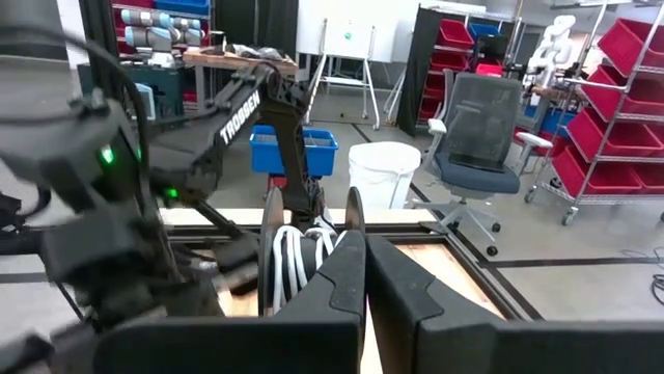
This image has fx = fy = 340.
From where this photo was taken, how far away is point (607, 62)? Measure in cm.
Roughly 263.2 cm.
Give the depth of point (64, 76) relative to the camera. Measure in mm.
Roughly 4992 mm.
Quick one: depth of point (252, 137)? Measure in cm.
Roughly 220.3 cm.
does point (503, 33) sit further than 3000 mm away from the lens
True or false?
True.
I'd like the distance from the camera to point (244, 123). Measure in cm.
Roughly 42.6 cm.
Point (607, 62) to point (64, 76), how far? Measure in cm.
Roughly 666.3 cm.
